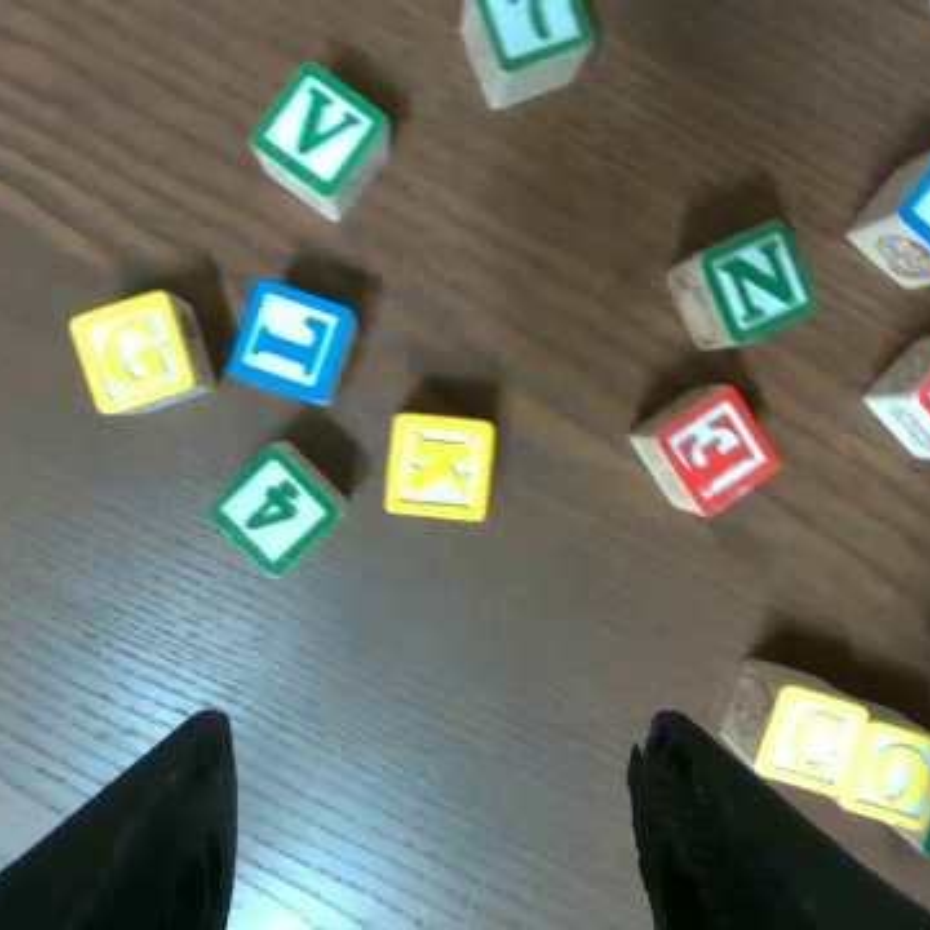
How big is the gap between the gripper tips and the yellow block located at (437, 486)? approx. 159 mm
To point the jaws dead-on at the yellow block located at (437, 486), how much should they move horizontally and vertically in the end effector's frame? right 3 mm / down 44 mm
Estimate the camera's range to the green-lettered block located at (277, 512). approx. 251 mm
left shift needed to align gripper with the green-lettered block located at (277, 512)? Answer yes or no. yes
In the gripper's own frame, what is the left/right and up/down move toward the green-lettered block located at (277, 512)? left 45 mm / down 51 mm
